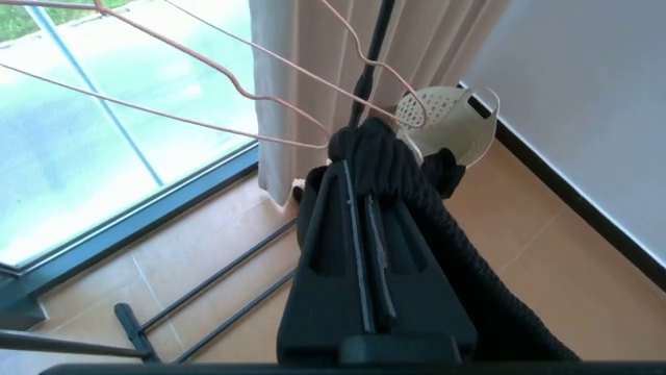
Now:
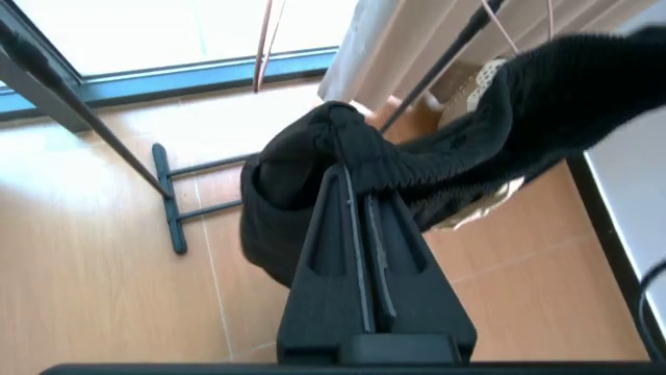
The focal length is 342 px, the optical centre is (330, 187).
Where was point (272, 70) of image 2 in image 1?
[209, 184]
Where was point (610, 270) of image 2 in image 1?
[598, 233]
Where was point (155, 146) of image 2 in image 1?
[117, 307]
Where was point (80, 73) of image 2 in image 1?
[15, 266]
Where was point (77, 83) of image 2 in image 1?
[14, 278]
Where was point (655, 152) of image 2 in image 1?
[577, 118]
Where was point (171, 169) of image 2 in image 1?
[141, 324]
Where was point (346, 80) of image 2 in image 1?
[277, 167]
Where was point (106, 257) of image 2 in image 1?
out of view
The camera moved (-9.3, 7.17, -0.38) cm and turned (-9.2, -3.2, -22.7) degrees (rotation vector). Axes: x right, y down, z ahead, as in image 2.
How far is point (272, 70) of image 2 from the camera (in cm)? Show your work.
Same point in image 1: (209, 184)
Lens distortion: small
Without the rotation = (209, 184) rotated by (9.2, 3.2, 22.7) degrees = (248, 87)
Parallax in x = 248 - 272 = -24 px
Pixels from centre = 248 - 330 = -82 px
Depth = (focal length · move right - pixels from centre · move ahead) / parallax = (342 · (-9.3) - (-82) · (-0.38)) / (-24) = (-3180.6 - 31.16) / (-24) = -3211.76 / (-24) = 133.8 cm
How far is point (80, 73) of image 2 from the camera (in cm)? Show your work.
Same point in image 1: (15, 266)
Lens distortion: small
Without the rotation = (15, 266) rotated by (9.2, 3.2, 22.7) degrees = (52, 91)
Parallax in x = 52 - 80 = -28 px
Pixels from centre = 52 - 330 = -278 px
Depth = (focal length · move right - pixels from centre · move ahead) / parallax = (342 · (-9.3) - (-278) · (-0.38)) / (-28) = (-3180.6 - 105.64) / (-28) = -3286.24 / (-28) = 117.4 cm
